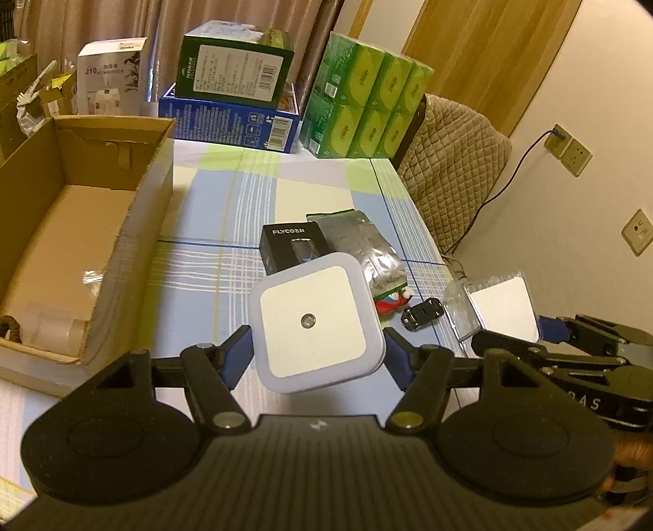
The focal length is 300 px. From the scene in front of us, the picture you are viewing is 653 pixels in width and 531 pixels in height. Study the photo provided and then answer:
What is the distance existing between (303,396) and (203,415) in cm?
26.2

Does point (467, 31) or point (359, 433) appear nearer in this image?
point (359, 433)

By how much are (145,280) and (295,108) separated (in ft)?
1.46

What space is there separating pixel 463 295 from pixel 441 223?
2.871 ft

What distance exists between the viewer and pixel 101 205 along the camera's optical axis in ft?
1.21

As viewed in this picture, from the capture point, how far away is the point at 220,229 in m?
0.42

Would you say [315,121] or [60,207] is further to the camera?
[315,121]

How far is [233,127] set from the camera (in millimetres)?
537

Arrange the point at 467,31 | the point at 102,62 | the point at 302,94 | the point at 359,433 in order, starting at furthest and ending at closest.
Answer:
the point at 302,94
the point at 467,31
the point at 102,62
the point at 359,433

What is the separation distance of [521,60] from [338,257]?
97.6 centimetres

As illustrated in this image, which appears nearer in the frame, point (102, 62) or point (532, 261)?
point (102, 62)

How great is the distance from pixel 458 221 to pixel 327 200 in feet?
2.18

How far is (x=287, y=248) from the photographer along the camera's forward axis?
0.38 metres

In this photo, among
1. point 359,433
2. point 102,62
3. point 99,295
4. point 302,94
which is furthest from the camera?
point 302,94

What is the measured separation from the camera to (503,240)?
89.9cm

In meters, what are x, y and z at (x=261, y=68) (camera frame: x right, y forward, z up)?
(-0.101, 0.456, 0.336)

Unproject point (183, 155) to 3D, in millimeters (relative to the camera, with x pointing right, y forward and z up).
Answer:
(-251, 502, 191)

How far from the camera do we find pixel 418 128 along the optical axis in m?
0.73

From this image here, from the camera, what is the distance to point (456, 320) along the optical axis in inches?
7.95

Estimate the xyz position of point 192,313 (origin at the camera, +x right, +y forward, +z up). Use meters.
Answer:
(-0.144, 0.324, -0.062)

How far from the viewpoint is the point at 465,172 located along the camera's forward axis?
0.87 metres

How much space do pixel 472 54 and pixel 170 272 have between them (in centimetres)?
88.1

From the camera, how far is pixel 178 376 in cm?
8.7
